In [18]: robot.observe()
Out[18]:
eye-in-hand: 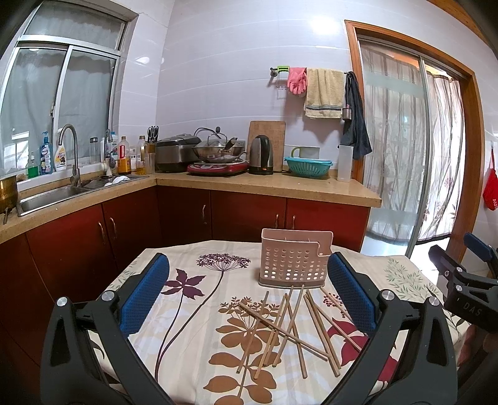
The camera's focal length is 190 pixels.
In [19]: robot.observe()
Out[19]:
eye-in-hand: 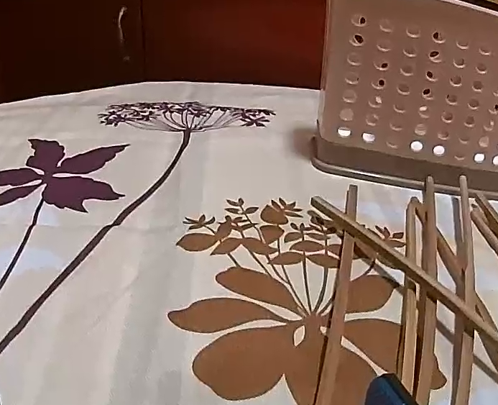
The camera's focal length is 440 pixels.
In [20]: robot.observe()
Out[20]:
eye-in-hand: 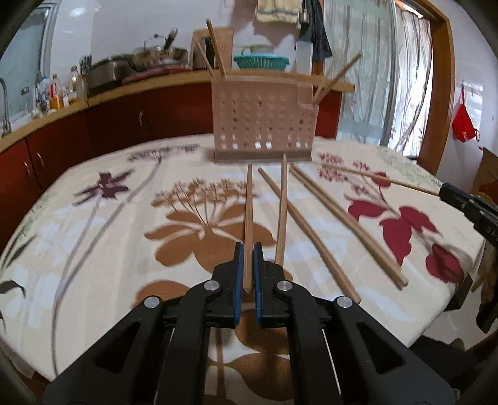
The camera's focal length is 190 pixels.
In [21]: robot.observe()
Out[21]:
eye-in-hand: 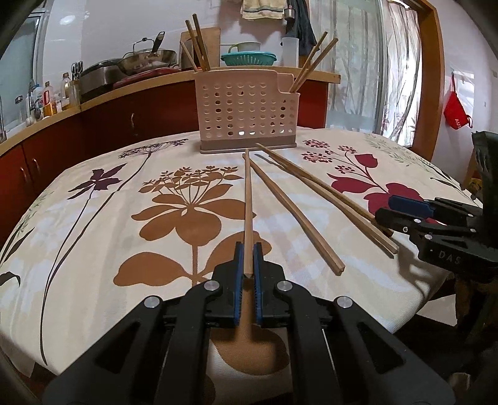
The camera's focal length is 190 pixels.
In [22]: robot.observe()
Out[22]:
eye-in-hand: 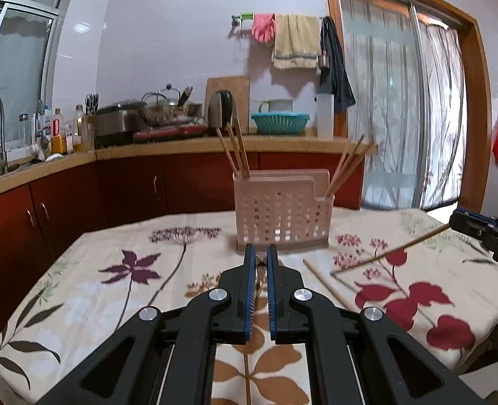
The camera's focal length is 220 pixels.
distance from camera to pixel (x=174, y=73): 120 centimetres.
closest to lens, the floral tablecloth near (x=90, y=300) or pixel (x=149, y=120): The floral tablecloth near (x=90, y=300).
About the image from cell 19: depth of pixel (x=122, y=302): 21 centimetres.
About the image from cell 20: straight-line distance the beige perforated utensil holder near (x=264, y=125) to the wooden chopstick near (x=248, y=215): 17 centimetres.
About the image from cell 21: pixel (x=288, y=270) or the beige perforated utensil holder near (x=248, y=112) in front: Pixel (x=288, y=270).
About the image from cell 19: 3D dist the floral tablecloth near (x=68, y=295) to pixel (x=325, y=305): 13 centimetres.
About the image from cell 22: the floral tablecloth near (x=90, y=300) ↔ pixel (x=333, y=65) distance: 135 centimetres.
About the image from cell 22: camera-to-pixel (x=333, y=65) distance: 99 centimetres.
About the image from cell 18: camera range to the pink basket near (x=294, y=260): 45 centimetres.
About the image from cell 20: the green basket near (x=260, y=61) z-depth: 74 centimetres.
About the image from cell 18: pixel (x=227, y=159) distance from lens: 108 centimetres.
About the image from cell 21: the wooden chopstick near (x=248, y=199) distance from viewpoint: 20 centimetres.
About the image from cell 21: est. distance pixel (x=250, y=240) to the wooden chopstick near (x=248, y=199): 6 centimetres.
